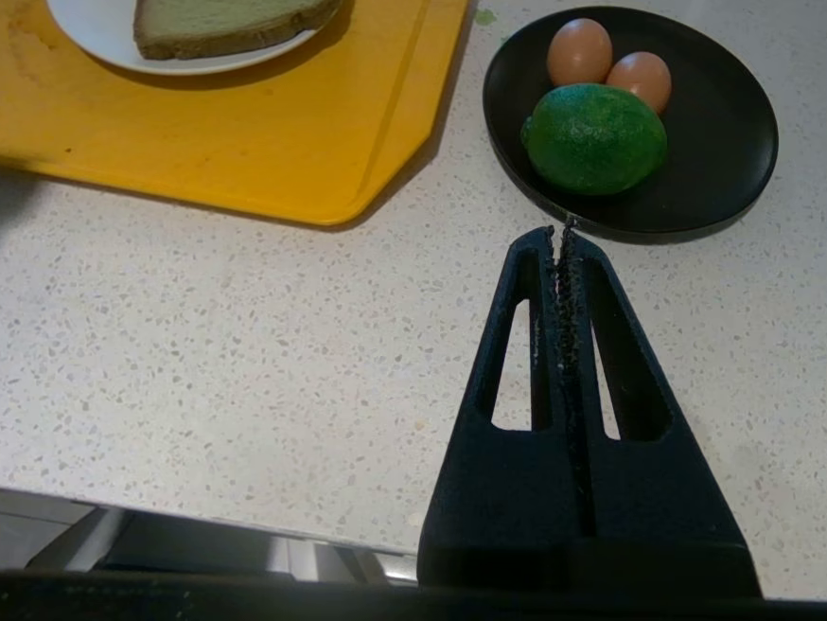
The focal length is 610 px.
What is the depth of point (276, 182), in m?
0.375
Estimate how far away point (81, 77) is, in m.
0.398
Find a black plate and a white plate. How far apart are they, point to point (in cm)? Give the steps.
Black plate: at (705, 186), depth ≈ 39.7 cm
White plate: at (103, 26), depth ≈ 40.4 cm
Gap in the image plane ≈ 41.3 cm
Depth gap = 40.4 - 39.7 = 0.7 cm
Total distance = √(gap in the image plane² + depth gap²) = √(41.3² + 0.7²) = 41.3 cm
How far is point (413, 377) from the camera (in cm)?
32.9
